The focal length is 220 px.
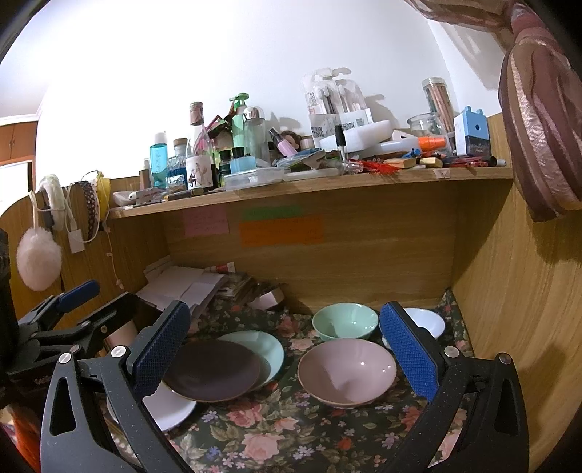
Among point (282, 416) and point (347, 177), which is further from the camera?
point (282, 416)

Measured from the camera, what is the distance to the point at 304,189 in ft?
0.870

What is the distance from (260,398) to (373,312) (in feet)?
1.002

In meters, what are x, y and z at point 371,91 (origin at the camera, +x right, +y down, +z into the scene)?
(0.192, -0.331, 0.390)

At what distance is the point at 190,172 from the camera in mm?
335

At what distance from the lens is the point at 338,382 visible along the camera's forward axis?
32.7cm

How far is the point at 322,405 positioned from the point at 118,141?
101.0 cm

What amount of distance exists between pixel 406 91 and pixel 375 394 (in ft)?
1.935

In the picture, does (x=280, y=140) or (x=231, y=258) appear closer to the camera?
(x=280, y=140)

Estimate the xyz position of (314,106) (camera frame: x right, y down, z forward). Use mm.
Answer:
(58, -266, 384)

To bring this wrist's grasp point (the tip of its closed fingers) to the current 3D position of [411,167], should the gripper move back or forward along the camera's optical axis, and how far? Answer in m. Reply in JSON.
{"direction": "forward", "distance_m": 0.097}

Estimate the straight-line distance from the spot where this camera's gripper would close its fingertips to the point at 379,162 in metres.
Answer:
0.245

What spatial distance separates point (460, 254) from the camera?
38.1 cm

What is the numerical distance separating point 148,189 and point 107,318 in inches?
14.02

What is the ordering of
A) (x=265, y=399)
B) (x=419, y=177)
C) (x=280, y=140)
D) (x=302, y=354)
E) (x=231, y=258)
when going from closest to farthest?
(x=419, y=177), (x=265, y=399), (x=280, y=140), (x=302, y=354), (x=231, y=258)

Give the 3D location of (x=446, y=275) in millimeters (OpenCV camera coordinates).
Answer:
(390, 82, 437)

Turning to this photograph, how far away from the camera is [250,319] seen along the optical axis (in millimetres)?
473

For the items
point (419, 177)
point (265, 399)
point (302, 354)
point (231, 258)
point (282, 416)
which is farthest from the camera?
point (231, 258)

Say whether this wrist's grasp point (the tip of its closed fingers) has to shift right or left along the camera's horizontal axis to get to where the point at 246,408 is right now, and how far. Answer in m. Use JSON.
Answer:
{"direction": "left", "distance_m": 0.065}

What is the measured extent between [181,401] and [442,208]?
650mm

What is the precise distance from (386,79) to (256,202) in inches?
16.88

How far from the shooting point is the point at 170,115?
534 millimetres

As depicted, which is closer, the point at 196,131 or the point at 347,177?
the point at 347,177

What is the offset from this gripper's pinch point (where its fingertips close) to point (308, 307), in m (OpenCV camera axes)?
(0.059, 0.133, 0.429)

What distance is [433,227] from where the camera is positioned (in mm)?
421

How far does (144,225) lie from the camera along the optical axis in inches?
21.03

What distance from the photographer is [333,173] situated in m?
0.255
